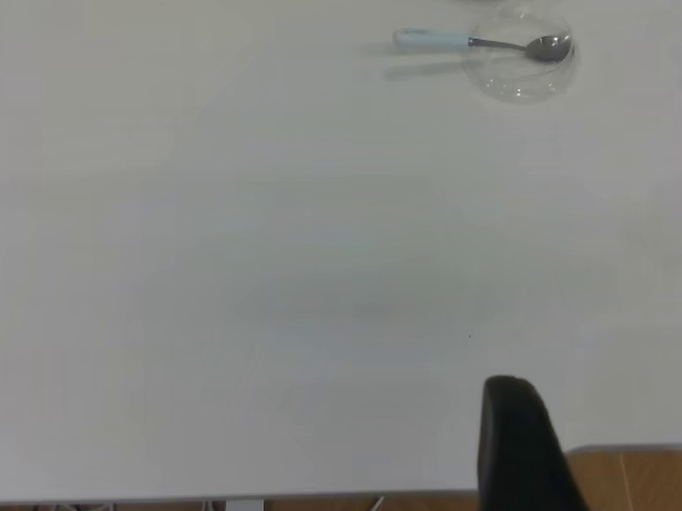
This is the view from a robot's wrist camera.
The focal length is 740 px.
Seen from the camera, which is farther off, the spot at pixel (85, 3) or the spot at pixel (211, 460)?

spot at pixel (85, 3)

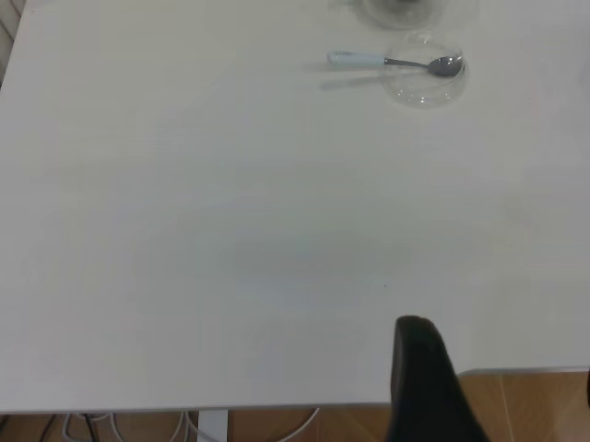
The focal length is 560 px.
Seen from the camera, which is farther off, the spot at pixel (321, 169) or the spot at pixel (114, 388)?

spot at pixel (321, 169)

